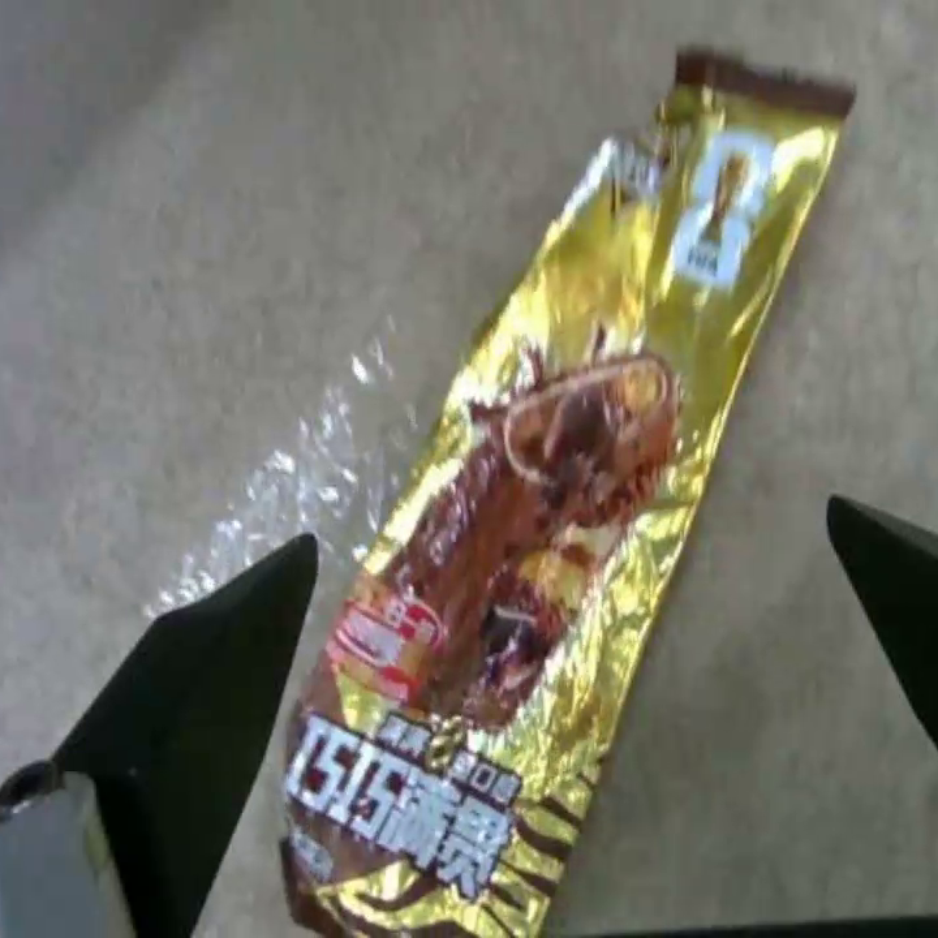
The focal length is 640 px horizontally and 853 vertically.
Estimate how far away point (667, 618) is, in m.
0.160
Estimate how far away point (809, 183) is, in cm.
15.6
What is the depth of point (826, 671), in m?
0.150
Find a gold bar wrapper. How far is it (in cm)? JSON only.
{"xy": [452, 724], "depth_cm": 15.1}
